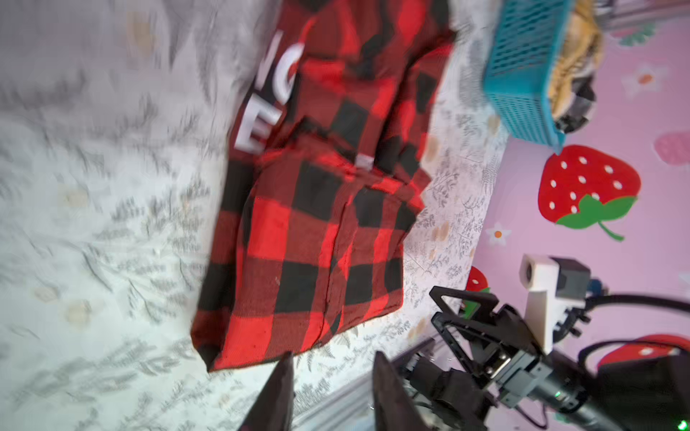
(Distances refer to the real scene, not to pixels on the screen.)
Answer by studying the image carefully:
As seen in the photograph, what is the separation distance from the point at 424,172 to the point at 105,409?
1.163 ft

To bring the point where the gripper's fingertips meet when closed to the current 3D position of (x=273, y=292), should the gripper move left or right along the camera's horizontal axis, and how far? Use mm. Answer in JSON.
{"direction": "left", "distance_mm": 46}

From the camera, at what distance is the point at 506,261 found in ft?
2.131

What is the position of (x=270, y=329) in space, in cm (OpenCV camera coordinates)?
(-5.0, 7.5, 18.4)

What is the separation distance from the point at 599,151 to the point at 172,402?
0.838m

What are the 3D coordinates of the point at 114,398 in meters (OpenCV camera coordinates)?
(-0.160, 0.118, 0.173)

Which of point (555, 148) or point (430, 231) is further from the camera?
point (555, 148)

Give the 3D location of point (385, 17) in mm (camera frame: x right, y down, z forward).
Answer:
(47, -185, 231)

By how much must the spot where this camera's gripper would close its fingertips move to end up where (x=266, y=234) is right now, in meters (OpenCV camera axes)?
(-0.049, -0.044, 0.078)

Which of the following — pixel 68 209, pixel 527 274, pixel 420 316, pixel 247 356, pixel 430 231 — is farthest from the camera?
pixel 420 316

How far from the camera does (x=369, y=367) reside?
0.413 m

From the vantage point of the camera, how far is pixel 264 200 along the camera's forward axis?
17.0 centimetres

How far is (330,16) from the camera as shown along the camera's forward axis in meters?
0.184

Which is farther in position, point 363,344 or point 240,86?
point 363,344

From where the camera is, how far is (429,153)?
37.7 cm

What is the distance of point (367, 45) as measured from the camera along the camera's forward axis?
22.2 centimetres

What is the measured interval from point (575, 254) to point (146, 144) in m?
0.795

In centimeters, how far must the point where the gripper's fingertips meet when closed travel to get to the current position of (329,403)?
33.0

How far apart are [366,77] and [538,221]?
618mm

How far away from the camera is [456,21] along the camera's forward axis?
34.0 centimetres

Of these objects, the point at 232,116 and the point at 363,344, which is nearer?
the point at 232,116

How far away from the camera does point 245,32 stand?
0.173 m

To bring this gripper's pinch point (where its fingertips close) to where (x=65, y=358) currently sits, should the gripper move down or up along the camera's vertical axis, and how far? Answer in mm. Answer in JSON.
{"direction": "down", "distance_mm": 27}

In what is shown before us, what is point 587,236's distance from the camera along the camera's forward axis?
544mm

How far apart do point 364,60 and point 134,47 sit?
174mm

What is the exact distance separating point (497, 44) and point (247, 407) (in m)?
0.618

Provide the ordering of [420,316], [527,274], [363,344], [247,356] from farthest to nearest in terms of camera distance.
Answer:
[420,316] > [363,344] > [527,274] > [247,356]
